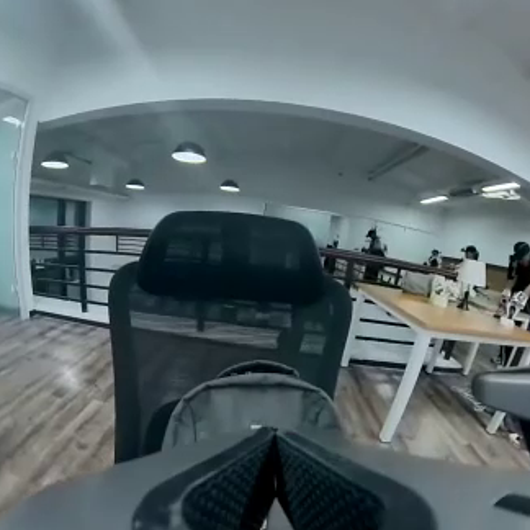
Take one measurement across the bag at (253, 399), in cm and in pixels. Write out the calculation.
Actual size ≈ 25.3 cm
Edge pixels: (175, 407), (325, 393)
Apparent size = √((325 - 175)² + (407 - 393)²) = 151 px
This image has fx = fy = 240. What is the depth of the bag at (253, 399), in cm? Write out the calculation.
Depth = focal length · actual size / apparent size = 240 · 25.3 / 151 = 40.2 cm
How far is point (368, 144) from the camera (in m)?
4.075
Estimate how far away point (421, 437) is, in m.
1.316
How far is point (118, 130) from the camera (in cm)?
373.5
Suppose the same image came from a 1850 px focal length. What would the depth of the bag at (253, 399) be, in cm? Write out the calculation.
Depth = focal length · actual size / apparent size = 1850 · 25.3 / 151 = 310.0 cm
